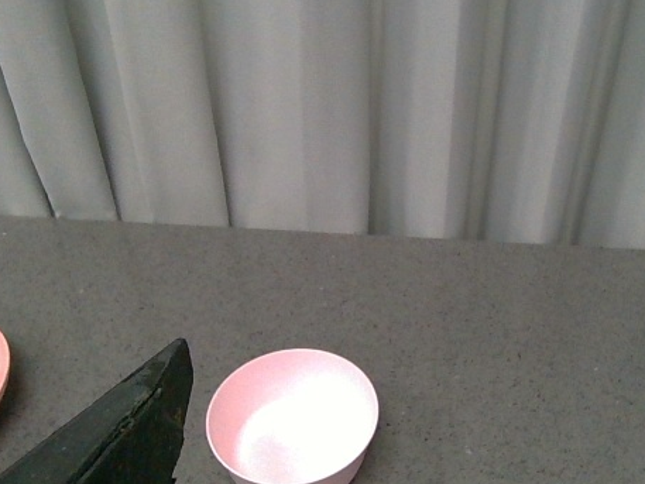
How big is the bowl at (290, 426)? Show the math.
True size ≈ 12.6 cm
Edge pixels: (235, 483), (354, 364)
Size in the image = √((354 − 235)² + (483 − 364)²) = 168 px
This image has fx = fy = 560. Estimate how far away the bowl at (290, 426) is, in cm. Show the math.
Distance from the camera = focal length × true size / size in the image = 560 × 12.6 / 168 = 42.0 cm
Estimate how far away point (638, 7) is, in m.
0.588
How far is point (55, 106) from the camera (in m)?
0.617
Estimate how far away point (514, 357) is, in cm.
51.7
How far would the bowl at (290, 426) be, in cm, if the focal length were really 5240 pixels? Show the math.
Distance from the camera = focal length × true size / size in the image = 5240 × 12.6 / 168 = 393.0 cm
